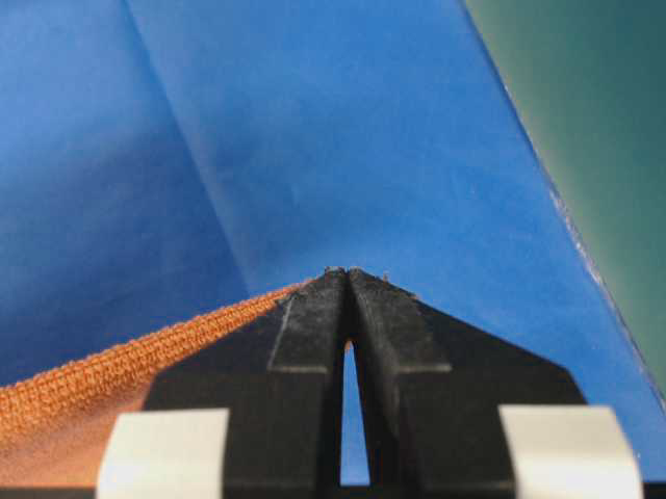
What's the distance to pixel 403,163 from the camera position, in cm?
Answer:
Around 34.4 centimetres
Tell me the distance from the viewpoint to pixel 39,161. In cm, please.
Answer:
Around 30.5 centimetres
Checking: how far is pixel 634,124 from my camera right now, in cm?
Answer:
Around 38.5 centimetres
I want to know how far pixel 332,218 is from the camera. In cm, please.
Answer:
Around 32.8 centimetres
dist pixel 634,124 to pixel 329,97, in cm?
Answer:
Around 17.9 centimetres
